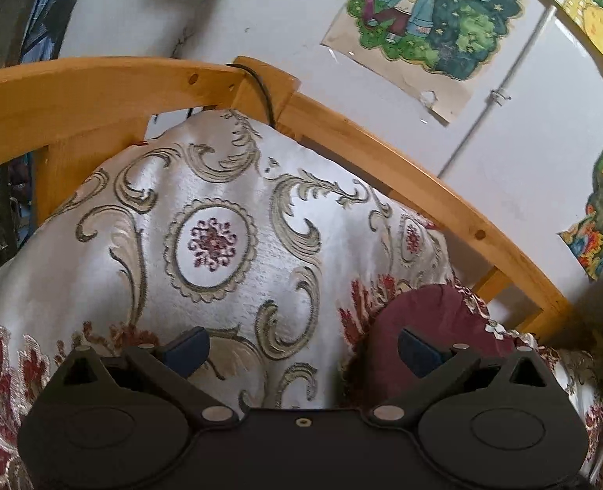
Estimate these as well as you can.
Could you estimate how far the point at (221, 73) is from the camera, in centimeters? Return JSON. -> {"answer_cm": 30.2}
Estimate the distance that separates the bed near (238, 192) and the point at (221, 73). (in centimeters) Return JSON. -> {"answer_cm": 18.9}
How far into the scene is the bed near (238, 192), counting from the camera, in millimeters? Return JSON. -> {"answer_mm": 228}
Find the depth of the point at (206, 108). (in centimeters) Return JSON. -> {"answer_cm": 32.8}
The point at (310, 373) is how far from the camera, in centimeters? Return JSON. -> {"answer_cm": 19.3}
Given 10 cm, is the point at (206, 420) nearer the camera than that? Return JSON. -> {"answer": true}
